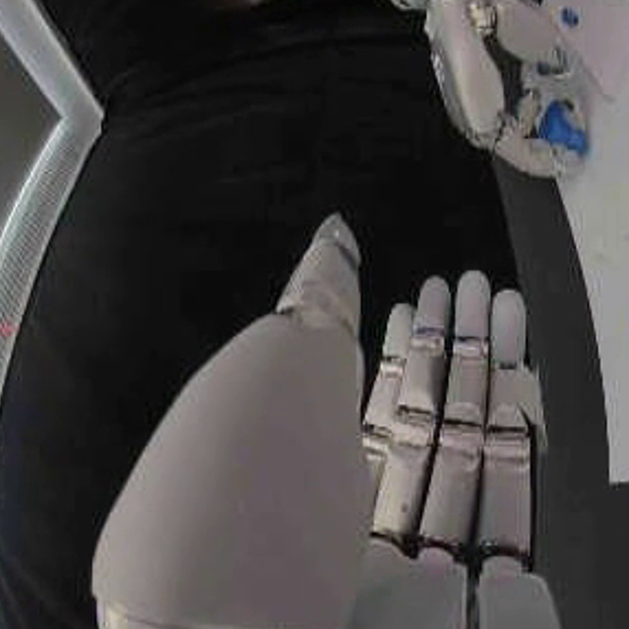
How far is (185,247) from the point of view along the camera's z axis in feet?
2.82

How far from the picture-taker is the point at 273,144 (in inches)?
38.02

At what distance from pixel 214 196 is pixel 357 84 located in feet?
2.10

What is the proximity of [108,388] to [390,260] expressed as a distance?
0.83m

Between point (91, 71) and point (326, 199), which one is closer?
point (326, 199)

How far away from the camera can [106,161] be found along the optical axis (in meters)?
1.17

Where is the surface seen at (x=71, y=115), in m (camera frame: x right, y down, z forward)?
(-1.228, -0.863, 1.118)

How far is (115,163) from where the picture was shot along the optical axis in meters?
1.14

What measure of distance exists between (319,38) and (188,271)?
1.08 metres

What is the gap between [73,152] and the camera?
114.2 centimetres

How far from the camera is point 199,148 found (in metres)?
1.04

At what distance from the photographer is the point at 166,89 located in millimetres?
1305

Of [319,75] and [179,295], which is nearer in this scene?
[179,295]

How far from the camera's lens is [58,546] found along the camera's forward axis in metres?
0.56

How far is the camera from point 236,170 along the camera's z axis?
3.111 ft

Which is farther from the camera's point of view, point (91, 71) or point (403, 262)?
point (91, 71)

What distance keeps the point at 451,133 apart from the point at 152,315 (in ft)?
3.36

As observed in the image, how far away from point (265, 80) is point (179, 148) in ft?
1.40

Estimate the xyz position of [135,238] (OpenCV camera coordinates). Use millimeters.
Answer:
(-617, -225, 922)

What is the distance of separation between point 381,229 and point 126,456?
82.5 cm

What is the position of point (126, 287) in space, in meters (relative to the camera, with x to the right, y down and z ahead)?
(-0.601, -0.084, 0.849)
